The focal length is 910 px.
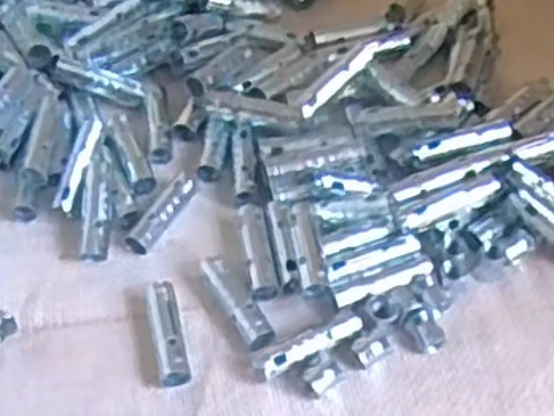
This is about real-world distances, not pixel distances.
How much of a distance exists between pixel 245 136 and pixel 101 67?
0.07 m

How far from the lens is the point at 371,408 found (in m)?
0.30

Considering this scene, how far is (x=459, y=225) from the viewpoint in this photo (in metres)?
0.34

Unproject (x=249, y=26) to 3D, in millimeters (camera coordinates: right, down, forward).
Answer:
(-13, -83, 419)

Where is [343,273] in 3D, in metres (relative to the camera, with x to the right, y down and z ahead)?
(0.024, 0.023, 0.327)

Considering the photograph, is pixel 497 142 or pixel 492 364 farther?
pixel 497 142

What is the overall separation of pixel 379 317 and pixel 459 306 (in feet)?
0.10

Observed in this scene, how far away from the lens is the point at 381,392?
0.31 metres

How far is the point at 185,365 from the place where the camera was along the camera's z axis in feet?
1.01

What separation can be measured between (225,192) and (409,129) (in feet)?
0.26

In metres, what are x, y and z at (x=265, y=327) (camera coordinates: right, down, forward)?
(-0.004, 0.042, 0.316)

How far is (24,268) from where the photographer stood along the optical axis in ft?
1.12

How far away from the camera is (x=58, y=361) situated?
315 millimetres

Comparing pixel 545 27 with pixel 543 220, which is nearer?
pixel 543 220

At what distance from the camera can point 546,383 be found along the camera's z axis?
1.013 feet

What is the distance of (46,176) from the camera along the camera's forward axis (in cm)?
35.4

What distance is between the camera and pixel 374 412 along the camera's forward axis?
0.30 m

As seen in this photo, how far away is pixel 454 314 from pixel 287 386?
0.216 ft

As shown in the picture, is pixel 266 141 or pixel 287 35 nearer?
pixel 266 141

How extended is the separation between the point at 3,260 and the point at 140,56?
0.11m

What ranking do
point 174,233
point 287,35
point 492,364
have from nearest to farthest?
point 492,364 < point 174,233 < point 287,35

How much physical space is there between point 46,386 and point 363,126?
0.531ft

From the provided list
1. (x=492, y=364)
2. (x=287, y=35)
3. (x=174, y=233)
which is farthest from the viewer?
(x=287, y=35)
